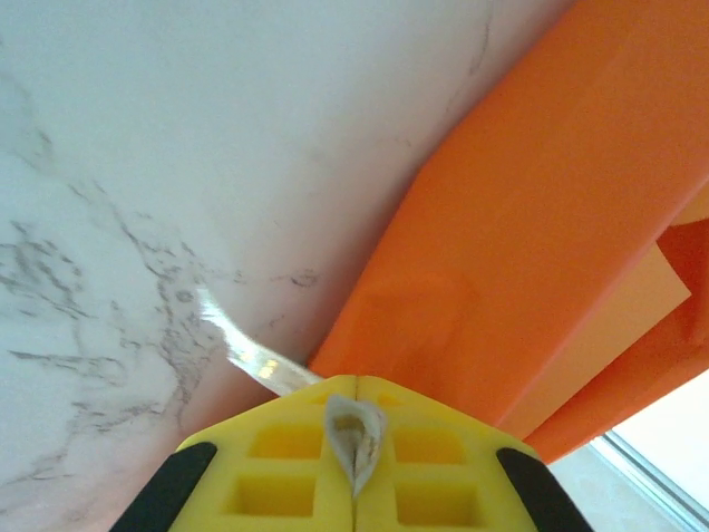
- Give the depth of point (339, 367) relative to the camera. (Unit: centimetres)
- Roughly 14.7 cm.
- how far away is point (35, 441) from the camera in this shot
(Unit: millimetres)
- Roughly 123 mm.
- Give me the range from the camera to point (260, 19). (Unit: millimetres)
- It's roughly 93 mm from the lens.
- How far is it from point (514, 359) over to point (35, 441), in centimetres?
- Approximately 14.5 cm.
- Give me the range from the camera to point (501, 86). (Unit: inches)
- I'd say 5.8 in.
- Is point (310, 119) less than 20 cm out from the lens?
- Yes.
